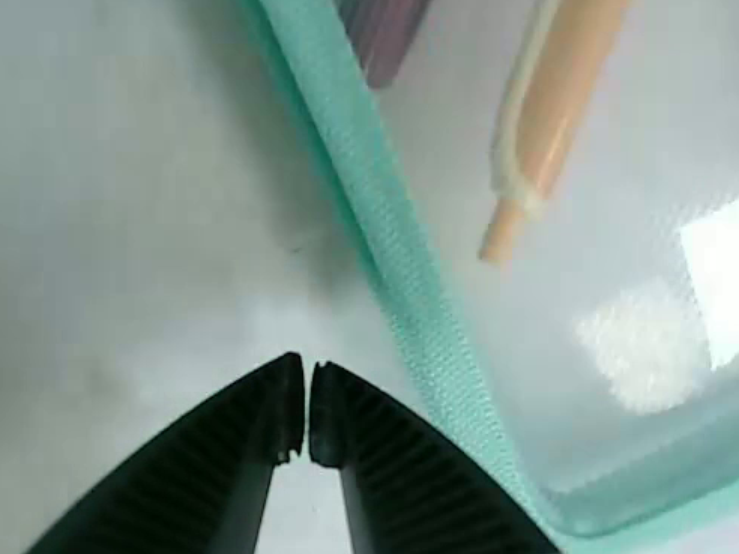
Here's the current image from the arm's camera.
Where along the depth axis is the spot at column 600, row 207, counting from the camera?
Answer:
It's roughly 6.5 in from the lens.
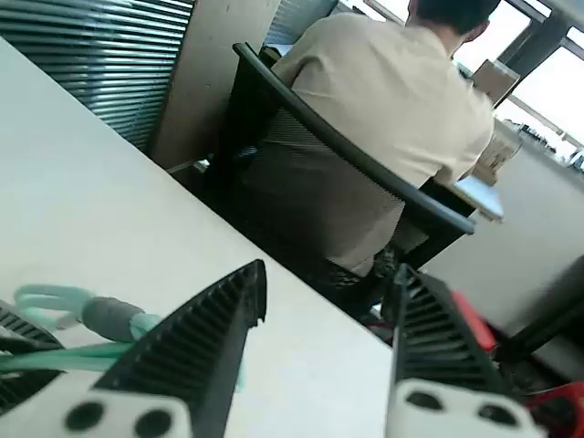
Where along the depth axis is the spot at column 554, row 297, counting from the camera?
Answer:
It's roughly 85.1 in from the lens.
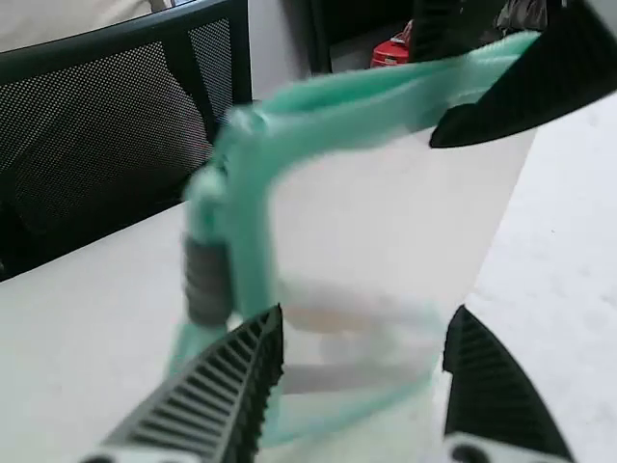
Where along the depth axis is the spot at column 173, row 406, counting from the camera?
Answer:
It's roughly 3.5 in from the lens.
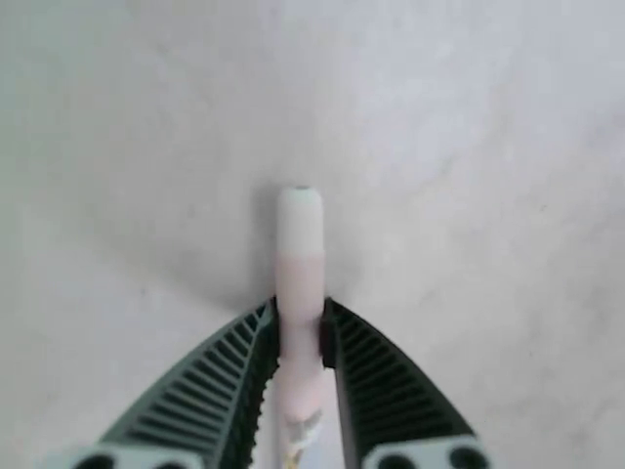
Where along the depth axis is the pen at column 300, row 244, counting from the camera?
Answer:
It's roughly 4.6 in from the lens.
